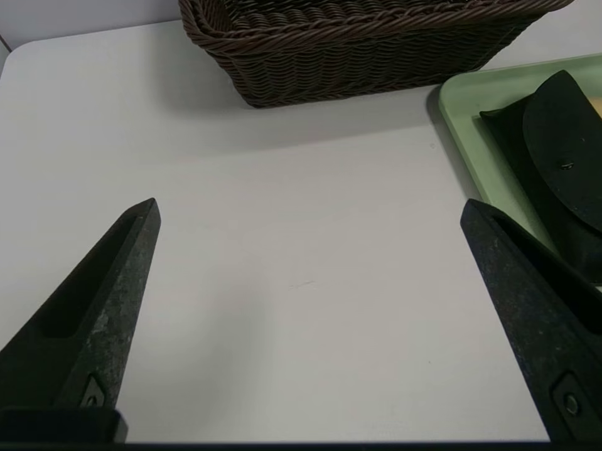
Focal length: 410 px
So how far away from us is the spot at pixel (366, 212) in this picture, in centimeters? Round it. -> 32 cm or so.
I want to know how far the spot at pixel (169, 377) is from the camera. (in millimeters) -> Maybe 263 mm.
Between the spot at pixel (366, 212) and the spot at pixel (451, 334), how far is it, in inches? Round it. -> Roughly 4 in.
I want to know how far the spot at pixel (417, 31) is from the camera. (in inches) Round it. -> It's about 12 in away.
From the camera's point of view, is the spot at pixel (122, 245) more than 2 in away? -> Yes.
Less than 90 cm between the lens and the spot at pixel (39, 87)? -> Yes.
